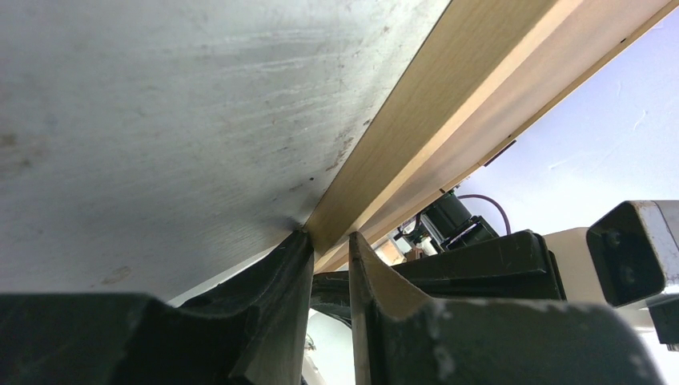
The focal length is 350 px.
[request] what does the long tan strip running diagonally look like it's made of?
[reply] it looks like it's made of light wood.
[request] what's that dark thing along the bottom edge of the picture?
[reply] it looks like the black fingers of the gripper.
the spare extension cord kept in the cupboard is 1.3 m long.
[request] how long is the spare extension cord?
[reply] 1.3 m
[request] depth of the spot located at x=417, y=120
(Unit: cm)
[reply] 8.1 centimetres
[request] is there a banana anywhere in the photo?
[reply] no, there's no banana in view.
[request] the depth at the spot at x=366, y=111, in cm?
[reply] 8.4 centimetres
